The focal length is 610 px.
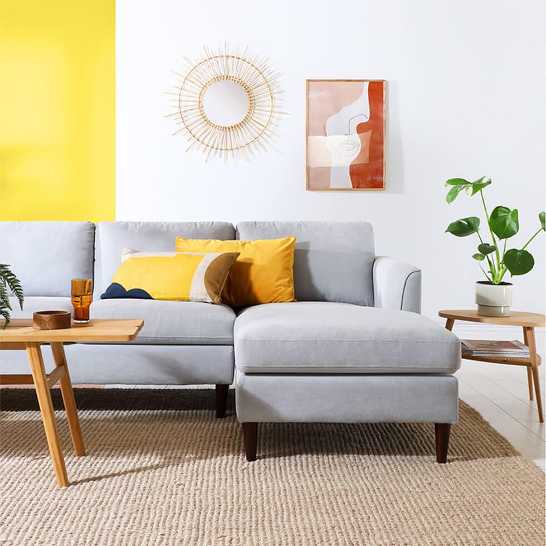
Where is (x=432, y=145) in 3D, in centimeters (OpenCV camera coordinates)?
(105, -84, 404)

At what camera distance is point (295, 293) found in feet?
9.58

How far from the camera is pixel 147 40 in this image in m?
3.99

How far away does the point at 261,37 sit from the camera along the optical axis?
13.0 ft

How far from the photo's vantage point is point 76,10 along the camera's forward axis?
4.40 meters

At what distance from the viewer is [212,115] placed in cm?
400

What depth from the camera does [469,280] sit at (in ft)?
13.4

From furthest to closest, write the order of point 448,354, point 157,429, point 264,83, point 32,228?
point 264,83
point 32,228
point 157,429
point 448,354

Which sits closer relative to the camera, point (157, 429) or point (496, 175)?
point (157, 429)

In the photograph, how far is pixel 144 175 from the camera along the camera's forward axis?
4.02 metres

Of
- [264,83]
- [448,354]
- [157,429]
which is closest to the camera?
[448,354]

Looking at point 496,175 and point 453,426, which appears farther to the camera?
point 496,175

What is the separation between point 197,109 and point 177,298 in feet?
6.04

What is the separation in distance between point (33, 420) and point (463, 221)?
205cm

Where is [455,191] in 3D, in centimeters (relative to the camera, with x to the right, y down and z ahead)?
(88, -39, 293)

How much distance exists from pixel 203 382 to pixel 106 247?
0.99 metres

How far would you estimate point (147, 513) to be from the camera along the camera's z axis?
5.23ft

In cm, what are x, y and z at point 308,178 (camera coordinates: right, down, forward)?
(23, -62, 400)

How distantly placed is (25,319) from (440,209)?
9.43 feet

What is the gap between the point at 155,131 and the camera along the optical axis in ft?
13.2

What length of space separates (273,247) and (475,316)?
0.95 metres

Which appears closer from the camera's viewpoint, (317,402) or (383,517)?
(383,517)

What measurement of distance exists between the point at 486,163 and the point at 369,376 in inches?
102
